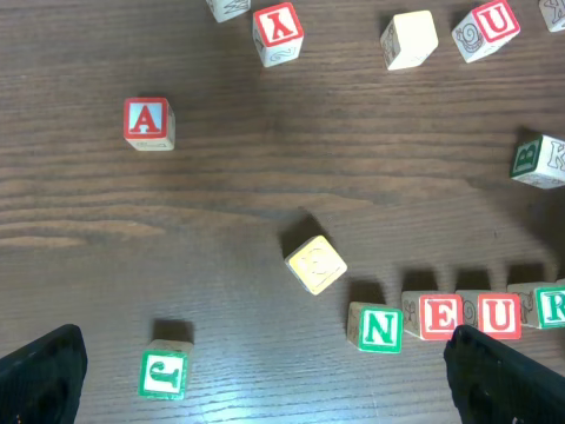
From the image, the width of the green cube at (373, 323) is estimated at 3.7 centimeters.
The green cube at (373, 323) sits 25.8 centimeters from the camera.
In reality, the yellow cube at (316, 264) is 3.1 centimeters wide.
